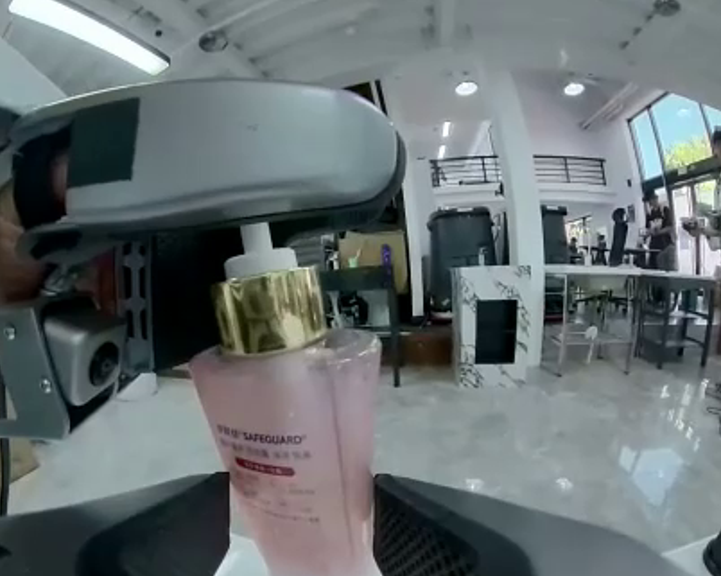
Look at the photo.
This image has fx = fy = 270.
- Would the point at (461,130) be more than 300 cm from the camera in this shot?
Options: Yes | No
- Yes
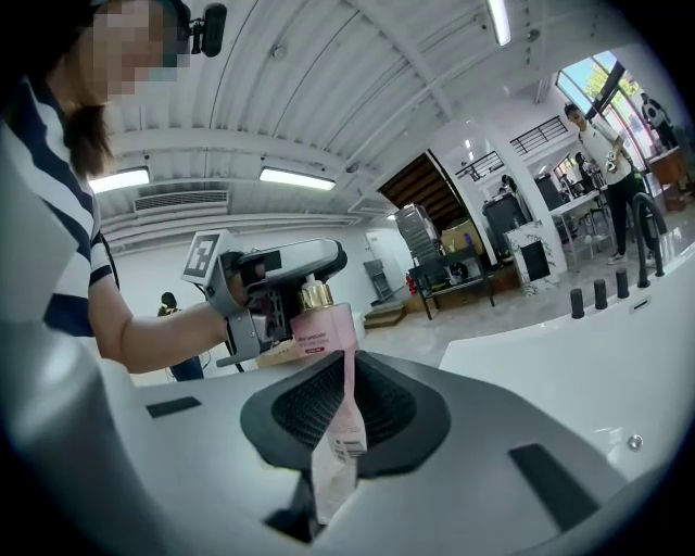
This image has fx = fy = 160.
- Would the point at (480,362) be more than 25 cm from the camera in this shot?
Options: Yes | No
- Yes
